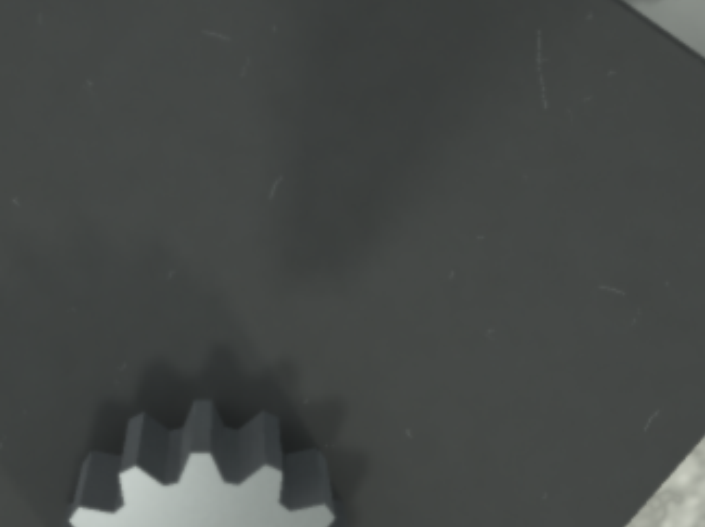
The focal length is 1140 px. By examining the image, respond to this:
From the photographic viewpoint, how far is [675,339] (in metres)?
0.17

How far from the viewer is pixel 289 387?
16.3 cm

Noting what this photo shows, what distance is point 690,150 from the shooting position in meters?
0.16

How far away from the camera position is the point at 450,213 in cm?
15.6

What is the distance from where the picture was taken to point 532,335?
0.16 metres

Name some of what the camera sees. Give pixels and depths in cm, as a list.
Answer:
- gear (189, 523): 15.2 cm
- box (159, 213): 15.2 cm
